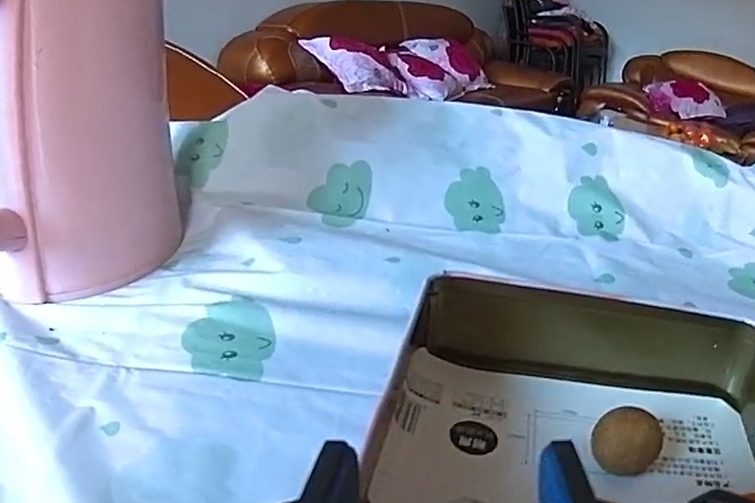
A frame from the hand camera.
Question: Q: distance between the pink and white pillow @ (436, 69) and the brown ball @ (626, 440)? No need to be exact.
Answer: 114 in

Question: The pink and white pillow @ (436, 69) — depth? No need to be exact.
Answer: 110 in

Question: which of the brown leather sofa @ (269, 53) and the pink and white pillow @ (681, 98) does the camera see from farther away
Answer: The pink and white pillow

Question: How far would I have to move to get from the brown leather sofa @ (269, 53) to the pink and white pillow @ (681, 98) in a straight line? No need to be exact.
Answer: 95 in

